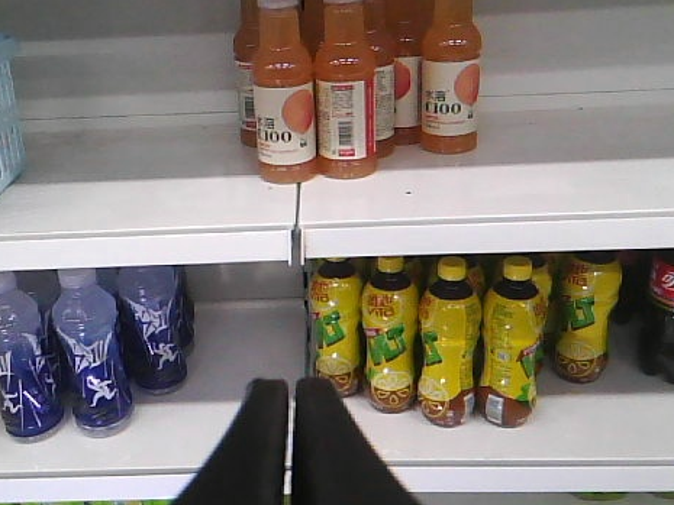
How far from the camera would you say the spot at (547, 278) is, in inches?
32 inches
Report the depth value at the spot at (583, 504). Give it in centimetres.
108 centimetres
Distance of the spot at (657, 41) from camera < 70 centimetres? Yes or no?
no
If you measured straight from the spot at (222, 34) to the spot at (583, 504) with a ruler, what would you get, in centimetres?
84 centimetres
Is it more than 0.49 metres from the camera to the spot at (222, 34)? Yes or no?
yes
